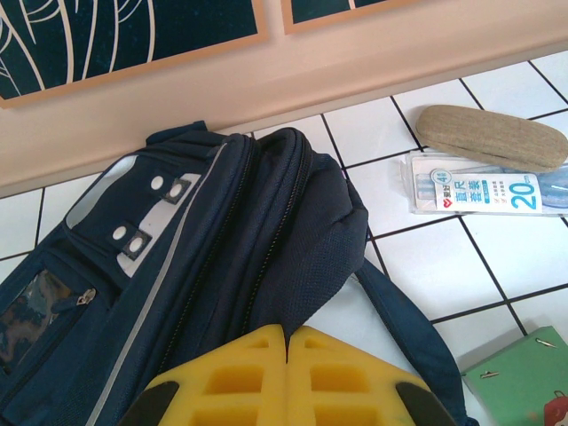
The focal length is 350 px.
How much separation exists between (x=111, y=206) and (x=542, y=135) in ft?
1.552

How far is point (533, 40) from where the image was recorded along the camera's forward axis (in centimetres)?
49.6

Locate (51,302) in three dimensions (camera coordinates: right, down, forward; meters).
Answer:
(-0.223, 0.084, 0.335)

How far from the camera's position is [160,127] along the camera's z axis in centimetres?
49.1

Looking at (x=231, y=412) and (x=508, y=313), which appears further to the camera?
(x=508, y=313)

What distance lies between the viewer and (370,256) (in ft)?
1.240

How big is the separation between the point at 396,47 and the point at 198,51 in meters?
0.260

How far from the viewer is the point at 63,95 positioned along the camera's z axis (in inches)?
16.47

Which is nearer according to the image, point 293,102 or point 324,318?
point 324,318

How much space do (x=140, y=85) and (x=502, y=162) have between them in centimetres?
43.6

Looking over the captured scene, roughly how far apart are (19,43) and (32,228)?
0.223 m

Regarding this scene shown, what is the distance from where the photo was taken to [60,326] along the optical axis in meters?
0.323

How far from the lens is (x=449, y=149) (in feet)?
1.346

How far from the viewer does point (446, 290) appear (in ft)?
1.152

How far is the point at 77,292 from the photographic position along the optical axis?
1.098 ft

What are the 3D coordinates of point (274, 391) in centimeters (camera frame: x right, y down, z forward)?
(-0.1, 3.1, 6.2)

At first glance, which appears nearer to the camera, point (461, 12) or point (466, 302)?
point (466, 302)
